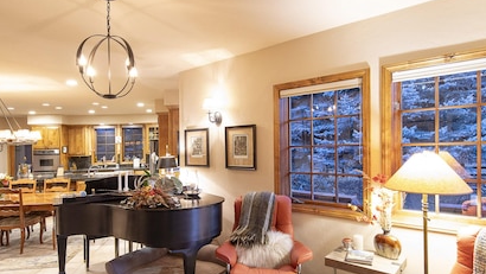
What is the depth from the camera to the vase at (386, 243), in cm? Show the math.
Edges: (373, 245), (401, 245)
Real span parallel to the image plane ≈ 22.8 cm
Span in the image = 401 − 373 = 28 px
Focal length ≈ 290 px
Depth = focal length × real span ÷ span in the image = 290 × 22.8 ÷ 28 = 236.1 cm
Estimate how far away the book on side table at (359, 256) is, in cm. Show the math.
Edges: (345, 255), (373, 259)
Real span parallel to the image plane ≈ 23.2 cm
Span in the image = √((373 − 345)² + (259 − 255)²) = 28 px
Depth = focal length × real span ÷ span in the image = 290 × 23.2 ÷ 28 = 240.3 cm
